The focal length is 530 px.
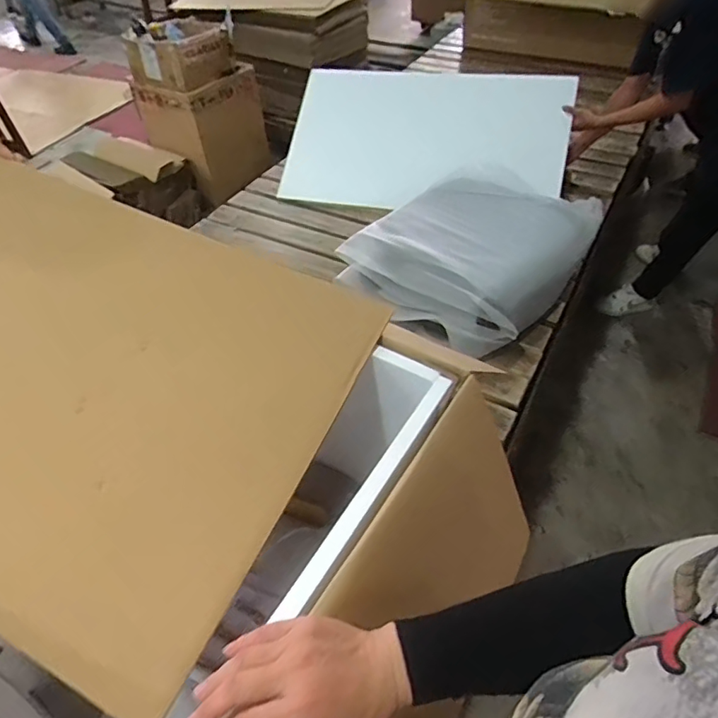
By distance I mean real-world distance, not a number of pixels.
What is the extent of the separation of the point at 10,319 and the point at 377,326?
1.716 feet

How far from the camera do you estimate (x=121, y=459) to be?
63.4 centimetres

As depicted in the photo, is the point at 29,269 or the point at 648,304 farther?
the point at 648,304

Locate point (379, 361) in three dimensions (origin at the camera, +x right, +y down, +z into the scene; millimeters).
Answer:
(25, 3, 668)

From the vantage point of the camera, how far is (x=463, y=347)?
4.168 ft

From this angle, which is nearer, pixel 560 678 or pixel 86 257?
pixel 560 678

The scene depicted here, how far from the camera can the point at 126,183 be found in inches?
97.72

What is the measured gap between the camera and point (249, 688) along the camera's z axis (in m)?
0.378

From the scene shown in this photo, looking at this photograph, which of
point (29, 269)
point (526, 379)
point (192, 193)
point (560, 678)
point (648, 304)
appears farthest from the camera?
point (192, 193)

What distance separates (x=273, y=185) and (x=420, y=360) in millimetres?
1510

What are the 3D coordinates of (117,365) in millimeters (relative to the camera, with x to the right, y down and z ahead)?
(-311, 9, 681)

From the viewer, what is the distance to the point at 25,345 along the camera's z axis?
733mm

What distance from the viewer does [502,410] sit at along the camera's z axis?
117.9cm

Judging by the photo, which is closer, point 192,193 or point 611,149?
point 611,149

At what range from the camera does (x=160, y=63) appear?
2.385 m

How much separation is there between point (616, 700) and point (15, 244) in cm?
93.3

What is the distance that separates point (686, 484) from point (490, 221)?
1114 mm

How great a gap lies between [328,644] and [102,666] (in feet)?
0.858

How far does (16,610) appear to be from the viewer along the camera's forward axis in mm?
524

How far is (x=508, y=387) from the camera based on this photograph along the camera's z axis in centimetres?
122.3

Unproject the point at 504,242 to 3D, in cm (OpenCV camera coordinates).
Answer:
(38.0, -30.6, 137.9)

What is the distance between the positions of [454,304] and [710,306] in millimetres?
1610

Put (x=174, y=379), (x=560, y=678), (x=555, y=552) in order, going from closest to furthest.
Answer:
(x=560, y=678) → (x=174, y=379) → (x=555, y=552)
